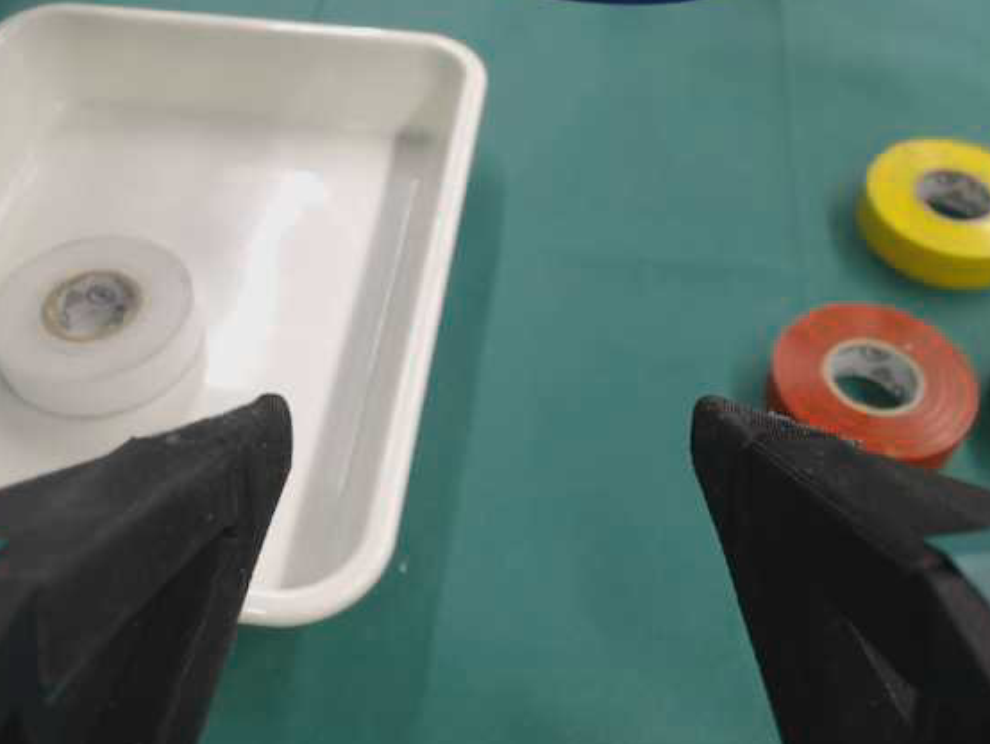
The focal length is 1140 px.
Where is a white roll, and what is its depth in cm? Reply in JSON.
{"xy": [92, 324], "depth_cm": 42.9}
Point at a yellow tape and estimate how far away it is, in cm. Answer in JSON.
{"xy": [953, 217], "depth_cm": 50.5}
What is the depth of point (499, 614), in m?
0.376
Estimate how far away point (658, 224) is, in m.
0.496
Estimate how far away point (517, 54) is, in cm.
57.1
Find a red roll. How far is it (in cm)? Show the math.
Position in the image: (842, 346)
Edge pixels: (780, 337), (974, 418)
Size in the image = √((974 - 780)² + (418 - 337)²) = 210 px
Real size ≈ 7.4 cm
Depth = focal length × real size / size in the image = 1140 × 7.4 / 210 = 40.2 cm
